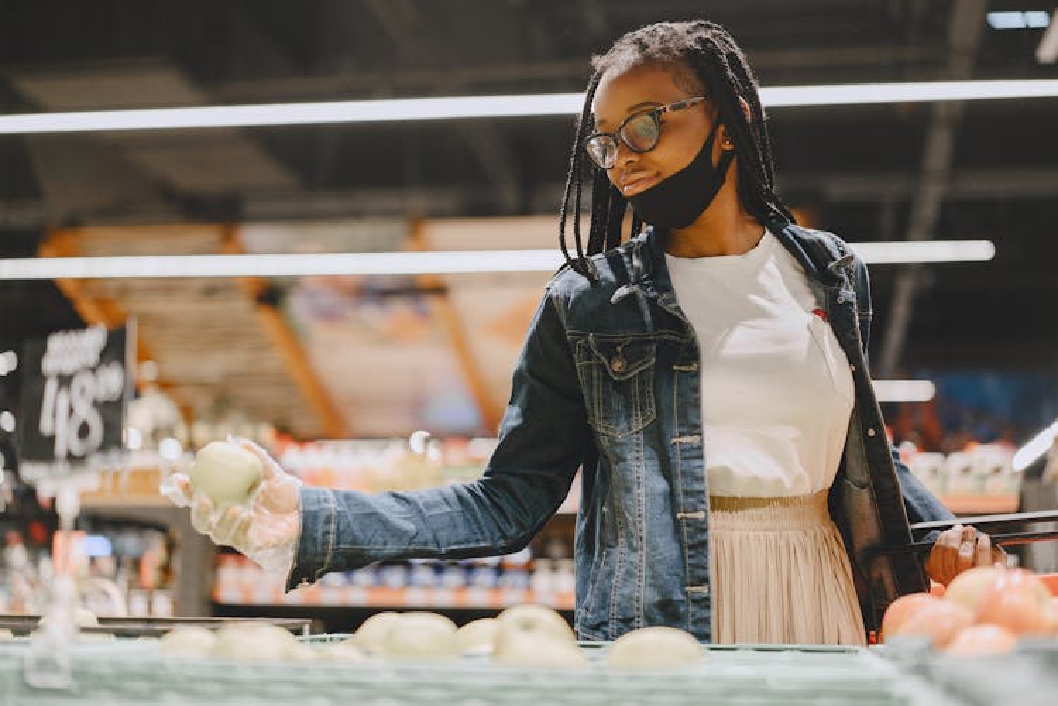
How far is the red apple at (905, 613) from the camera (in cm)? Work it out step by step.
Opposite edges: (880, 641), (937, 596)
Actual size ≈ 7.9 cm
Size in the image = √((937 - 880)² + (641 - 596)²) = 73 px
Focal length ≈ 1130 px
Depth = focal length · actual size / size in the image = 1130 · 7.9 / 73 = 122.3 cm
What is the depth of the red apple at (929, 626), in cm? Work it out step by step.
Opposite edges: (894, 636), (974, 617)
Actual size ≈ 8.2 cm
Size in the image = √((974 - 894)² + (636 - 617)²) = 82 px
Depth = focal length · actual size / size in the image = 1130 · 8.2 / 82 = 113.0 cm
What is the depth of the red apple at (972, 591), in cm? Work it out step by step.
Opposite edges: (1002, 566), (968, 609)
Actual size ≈ 6.0 cm
Size in the image = √((1002 - 968)² + (609 - 566)²) = 55 px
Depth = focal length · actual size / size in the image = 1130 · 6.0 / 55 = 123.3 cm
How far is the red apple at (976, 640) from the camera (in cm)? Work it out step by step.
Opposite edges: (945, 648), (1017, 641)
Actual size ≈ 6.5 cm
Size in the image = √((1017 - 945)² + (648 - 641)²) = 72 px
Depth = focal length · actual size / size in the image = 1130 · 6.5 / 72 = 102.0 cm
